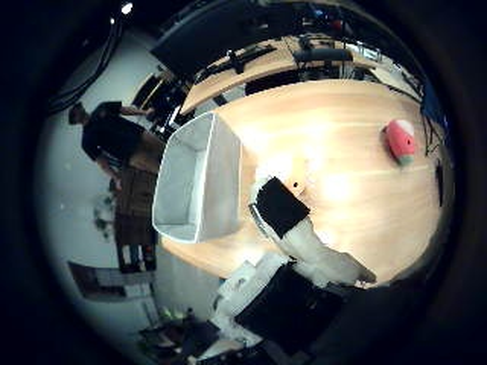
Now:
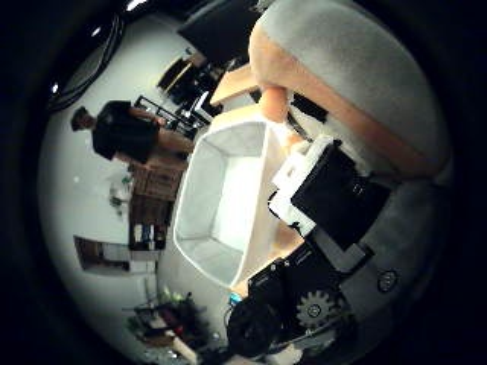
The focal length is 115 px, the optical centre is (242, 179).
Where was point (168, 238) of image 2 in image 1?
[157, 256]
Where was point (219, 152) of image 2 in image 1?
[188, 147]
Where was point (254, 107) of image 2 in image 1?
[216, 110]
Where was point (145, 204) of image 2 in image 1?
[129, 224]
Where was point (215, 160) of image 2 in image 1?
[184, 153]
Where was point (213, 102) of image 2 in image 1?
[183, 111]
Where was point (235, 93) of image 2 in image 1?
[202, 99]
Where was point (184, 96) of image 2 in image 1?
[158, 112]
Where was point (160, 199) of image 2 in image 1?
[143, 217]
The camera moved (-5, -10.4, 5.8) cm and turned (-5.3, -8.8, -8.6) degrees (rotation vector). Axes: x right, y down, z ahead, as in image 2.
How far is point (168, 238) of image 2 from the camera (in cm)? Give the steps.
In image 1: (157, 256)
Lens distortion: too large to triangulate
Estimated depth ~ 199.3 cm
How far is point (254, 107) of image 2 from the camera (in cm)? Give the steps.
In image 1: (216, 110)
Lens distortion: too large to triangulate
Estimated depth ~ 47.4 cm
